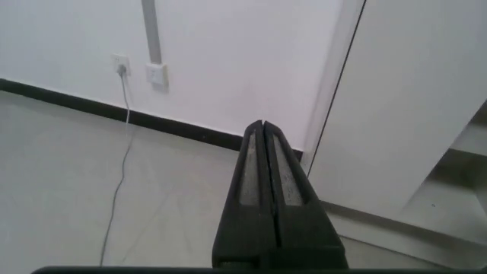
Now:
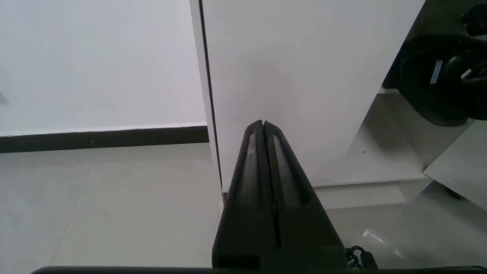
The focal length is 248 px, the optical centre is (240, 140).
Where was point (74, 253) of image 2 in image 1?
[181, 207]
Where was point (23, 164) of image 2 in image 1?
[156, 138]
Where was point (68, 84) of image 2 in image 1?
[211, 91]
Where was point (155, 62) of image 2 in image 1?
[276, 89]
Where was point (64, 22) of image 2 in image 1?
[230, 53]
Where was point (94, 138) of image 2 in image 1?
[210, 132]
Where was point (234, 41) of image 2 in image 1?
[358, 85]
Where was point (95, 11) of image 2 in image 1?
[252, 50]
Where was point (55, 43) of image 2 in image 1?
[218, 64]
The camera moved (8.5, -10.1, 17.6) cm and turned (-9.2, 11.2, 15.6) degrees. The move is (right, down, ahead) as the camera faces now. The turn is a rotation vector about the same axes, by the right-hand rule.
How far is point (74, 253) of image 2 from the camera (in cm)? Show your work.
In image 1: (181, 207)
Lens distortion: small
Corrected for the turn = (181, 207) rotated by (9.2, -11.2, -15.6) degrees = (146, 189)
Shift in x = 146 - 74 = 72 px
Pixels from centre = 146 - 240 = -94 px
Depth = (focal length × move right - pixels from centre × move ahead) / shift = (248 × 8.5 - (-94) × 17.6) / 72 = (2108 - (-1654.4)) / 72 = 3762.4 / 72 = 52.3 cm
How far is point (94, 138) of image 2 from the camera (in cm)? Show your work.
In image 1: (210, 132)
Lens distortion: small
Corrected for the turn = (210, 132) rotated by (9.2, -11.2, -15.6) degrees = (152, 107)
Shift in x = 152 - 94 = 58 px
Pixels from centre = 152 - 240 = -88 px
Depth = (focal length × move right - pixels from centre × move ahead) / shift = (248 × 8.5 - (-88) × 17.6) / 58 = (2108 - (-1548.8)) / 58 = 3656.8 / 58 = 63.0 cm
